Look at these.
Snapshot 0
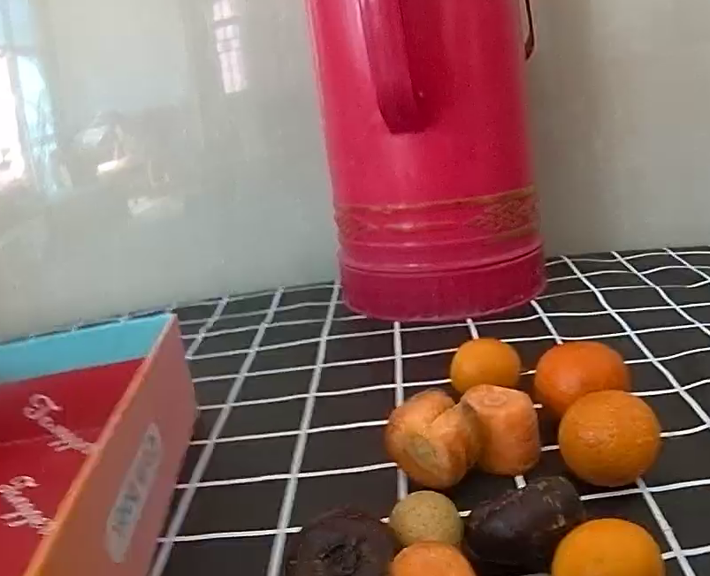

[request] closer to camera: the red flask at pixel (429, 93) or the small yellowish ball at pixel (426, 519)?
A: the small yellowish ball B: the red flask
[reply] A
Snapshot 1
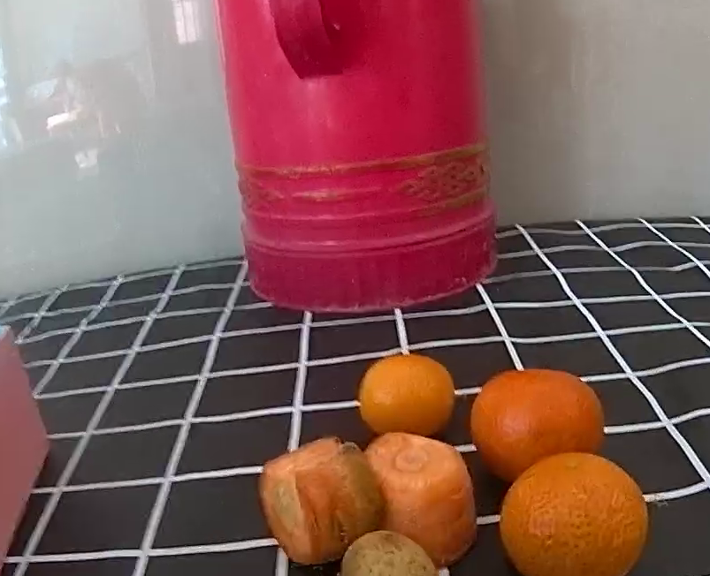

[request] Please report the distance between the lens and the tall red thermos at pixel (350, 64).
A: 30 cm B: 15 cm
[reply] A
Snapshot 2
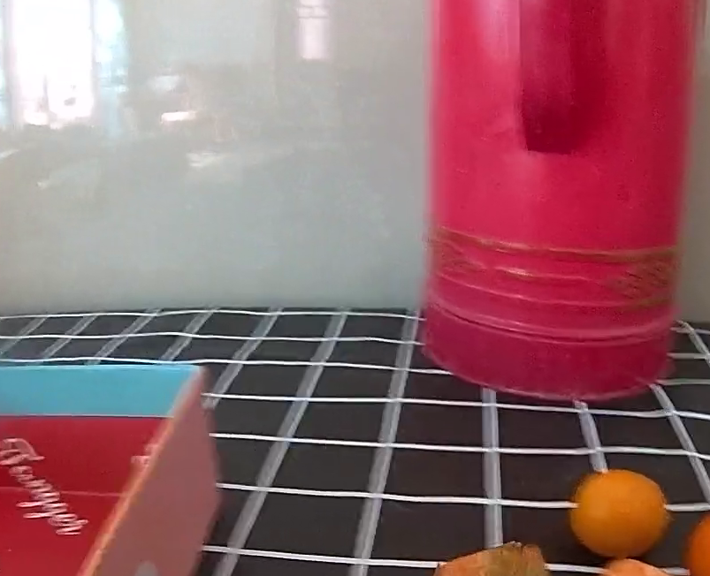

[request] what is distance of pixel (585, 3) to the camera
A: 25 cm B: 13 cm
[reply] A
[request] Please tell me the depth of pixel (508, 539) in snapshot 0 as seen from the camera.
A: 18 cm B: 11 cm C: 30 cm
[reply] A
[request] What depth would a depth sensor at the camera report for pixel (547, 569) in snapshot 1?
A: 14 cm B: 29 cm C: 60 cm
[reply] A
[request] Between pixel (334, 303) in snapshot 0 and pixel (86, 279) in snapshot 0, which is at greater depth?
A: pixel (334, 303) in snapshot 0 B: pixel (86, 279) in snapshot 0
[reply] B
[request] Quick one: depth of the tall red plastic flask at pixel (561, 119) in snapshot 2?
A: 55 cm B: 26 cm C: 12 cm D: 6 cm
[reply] B
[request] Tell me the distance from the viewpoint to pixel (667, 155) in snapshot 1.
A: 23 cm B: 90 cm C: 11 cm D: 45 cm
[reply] D
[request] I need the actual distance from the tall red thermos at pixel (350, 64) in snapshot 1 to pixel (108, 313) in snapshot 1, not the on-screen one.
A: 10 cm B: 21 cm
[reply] B
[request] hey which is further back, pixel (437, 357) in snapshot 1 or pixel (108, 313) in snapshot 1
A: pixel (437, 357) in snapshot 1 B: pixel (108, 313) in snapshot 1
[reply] B
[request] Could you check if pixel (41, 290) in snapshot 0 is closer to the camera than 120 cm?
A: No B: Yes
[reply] B
